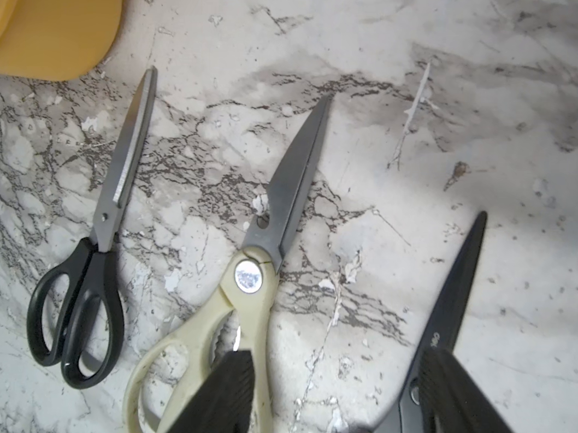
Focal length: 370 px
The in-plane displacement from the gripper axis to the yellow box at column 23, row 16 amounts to 126 mm left and 72 mm up.
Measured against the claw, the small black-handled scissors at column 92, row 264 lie left.
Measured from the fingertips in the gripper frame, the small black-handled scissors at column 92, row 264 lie 126 mm left, 46 mm down and 92 mm forward.
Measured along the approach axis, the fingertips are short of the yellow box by 99 mm.
